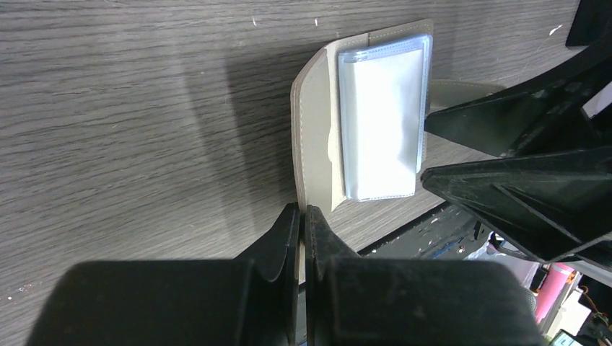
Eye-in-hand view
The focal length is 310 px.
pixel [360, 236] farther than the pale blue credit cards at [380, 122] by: 6.8cm.
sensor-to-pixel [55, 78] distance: 10.6cm.
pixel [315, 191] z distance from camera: 16.6cm.
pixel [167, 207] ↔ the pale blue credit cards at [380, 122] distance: 12.4cm.
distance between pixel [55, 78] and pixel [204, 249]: 10.1cm.
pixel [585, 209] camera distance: 15.9cm.
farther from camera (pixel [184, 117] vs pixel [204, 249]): Pixel [204, 249].
